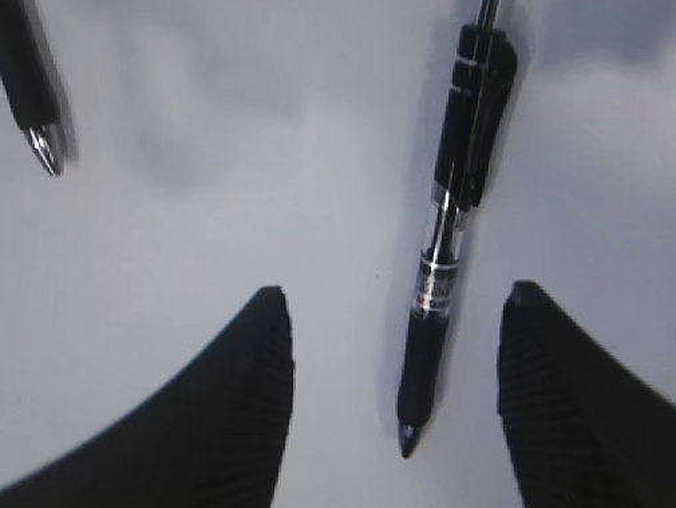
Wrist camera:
Is the pen located at column 485, row 66 further left than the gripper is? No
vertical offset of the pen located at column 485, row 66 from the tool axis in the gripper's own frame (meters)? 0.027 m up
how far do the fingers have to go forward to get to the pen located at column 485, row 66
Measure in meters. 0.061 m
